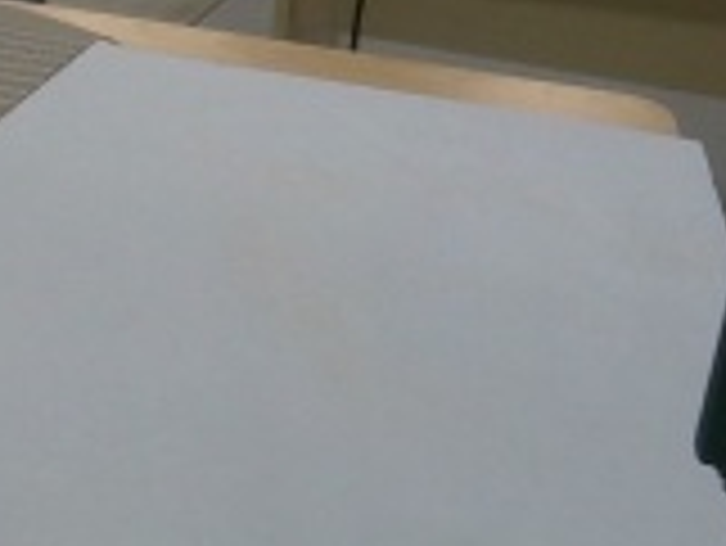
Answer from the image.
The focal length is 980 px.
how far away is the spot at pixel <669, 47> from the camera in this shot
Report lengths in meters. 1.550 meters
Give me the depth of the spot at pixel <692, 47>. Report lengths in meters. 1.546 meters
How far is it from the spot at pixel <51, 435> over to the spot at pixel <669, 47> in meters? 1.467 meters
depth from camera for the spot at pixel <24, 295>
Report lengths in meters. 0.266 meters
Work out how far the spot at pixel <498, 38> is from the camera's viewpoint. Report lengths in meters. 1.571 meters
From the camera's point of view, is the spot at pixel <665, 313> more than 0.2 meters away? yes
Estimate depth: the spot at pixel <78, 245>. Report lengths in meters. 0.292 meters
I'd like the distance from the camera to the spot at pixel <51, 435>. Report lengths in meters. 0.220 meters
